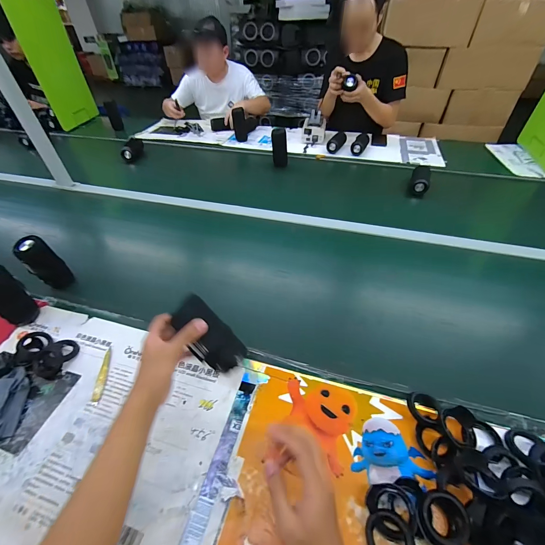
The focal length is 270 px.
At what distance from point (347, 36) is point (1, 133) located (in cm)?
221.9

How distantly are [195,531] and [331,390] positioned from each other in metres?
0.300

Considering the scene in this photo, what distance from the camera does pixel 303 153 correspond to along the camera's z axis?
4.587 feet

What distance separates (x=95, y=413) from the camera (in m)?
0.514

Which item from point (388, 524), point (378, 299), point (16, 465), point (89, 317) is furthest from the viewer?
point (378, 299)

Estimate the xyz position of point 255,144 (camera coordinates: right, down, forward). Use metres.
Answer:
(-0.091, -0.688, 1.475)

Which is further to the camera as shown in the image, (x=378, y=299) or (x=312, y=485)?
(x=378, y=299)

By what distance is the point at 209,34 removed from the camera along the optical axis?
1.503 metres

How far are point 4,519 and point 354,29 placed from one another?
1.875 metres

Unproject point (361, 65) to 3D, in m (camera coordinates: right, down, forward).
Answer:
(0.465, -1.085, 1.438)

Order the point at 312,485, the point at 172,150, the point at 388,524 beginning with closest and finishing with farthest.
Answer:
the point at 312,485 → the point at 388,524 → the point at 172,150

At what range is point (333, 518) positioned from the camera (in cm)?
32.7

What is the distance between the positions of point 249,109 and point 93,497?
6.041ft

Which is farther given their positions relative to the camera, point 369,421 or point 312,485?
point 369,421

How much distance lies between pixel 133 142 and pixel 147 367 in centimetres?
140.2

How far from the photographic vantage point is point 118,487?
35.2 centimetres

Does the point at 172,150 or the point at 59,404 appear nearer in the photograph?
the point at 59,404

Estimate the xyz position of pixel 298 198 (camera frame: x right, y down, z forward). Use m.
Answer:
(0.153, -0.434, 1.614)

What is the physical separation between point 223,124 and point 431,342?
5.117 ft

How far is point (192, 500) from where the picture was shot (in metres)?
0.420

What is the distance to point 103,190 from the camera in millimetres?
1230

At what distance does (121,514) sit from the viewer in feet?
1.154

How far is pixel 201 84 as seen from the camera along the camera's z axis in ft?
5.546
